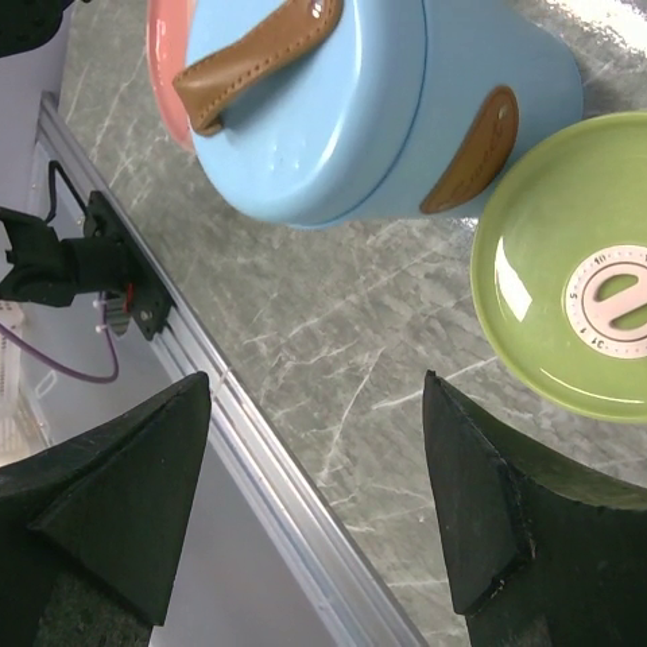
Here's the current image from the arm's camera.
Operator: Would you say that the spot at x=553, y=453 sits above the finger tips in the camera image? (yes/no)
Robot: no
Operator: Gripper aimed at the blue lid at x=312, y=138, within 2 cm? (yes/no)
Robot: no
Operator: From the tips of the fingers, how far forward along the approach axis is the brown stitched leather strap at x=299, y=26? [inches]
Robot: approx. 3.4 in
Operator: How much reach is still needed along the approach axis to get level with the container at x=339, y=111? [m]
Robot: approx. 0.069 m
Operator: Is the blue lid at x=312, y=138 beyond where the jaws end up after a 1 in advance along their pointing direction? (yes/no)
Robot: yes
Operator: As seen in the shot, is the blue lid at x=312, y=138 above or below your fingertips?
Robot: above
